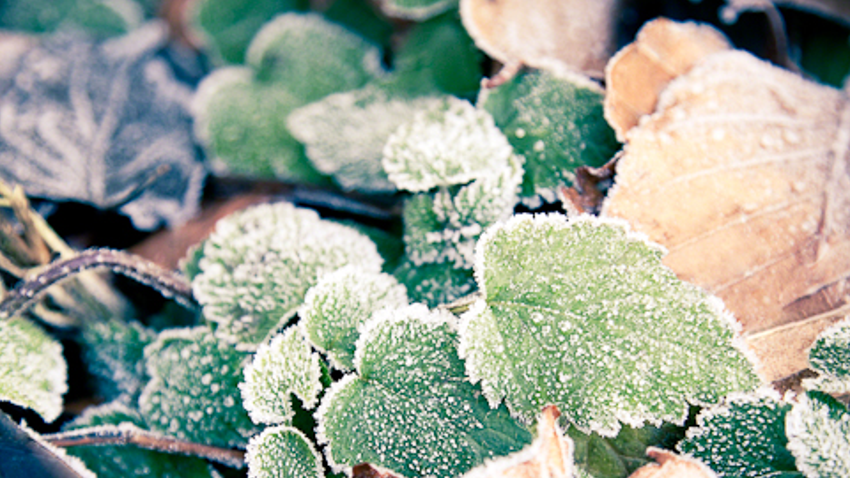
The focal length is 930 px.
> Looking at this photo, what's the depth of the decaying leaf located at column 755, row 193?
0.152 m.
> Work out how far the point at column 475, row 390 is from the camera's viewpoint.
0.141 m.
> Can you measure the decaying leaf located at column 755, row 193 to the point at column 794, row 147?
0.013 m.
